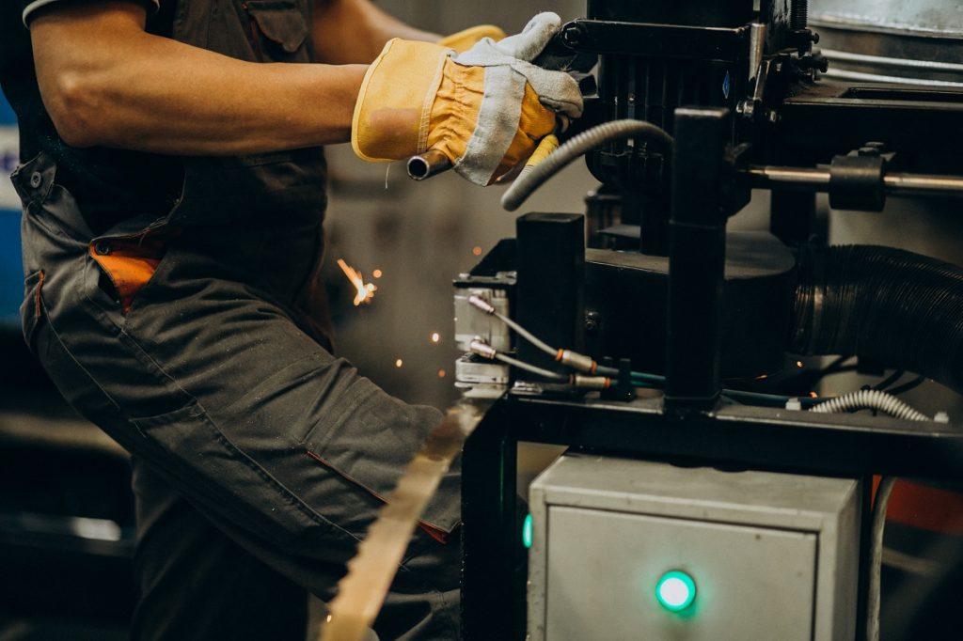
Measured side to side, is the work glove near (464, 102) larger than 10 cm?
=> yes
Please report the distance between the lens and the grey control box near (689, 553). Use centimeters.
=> About 146.1 cm.
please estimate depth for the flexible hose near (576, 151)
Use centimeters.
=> It's 143.9 cm away.
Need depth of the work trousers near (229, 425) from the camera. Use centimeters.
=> 172.5 cm from the camera.
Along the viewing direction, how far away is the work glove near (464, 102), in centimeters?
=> I'd say 165.0 cm.
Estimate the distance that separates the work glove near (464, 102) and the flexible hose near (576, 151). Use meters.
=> The distance is about 0.244 m.
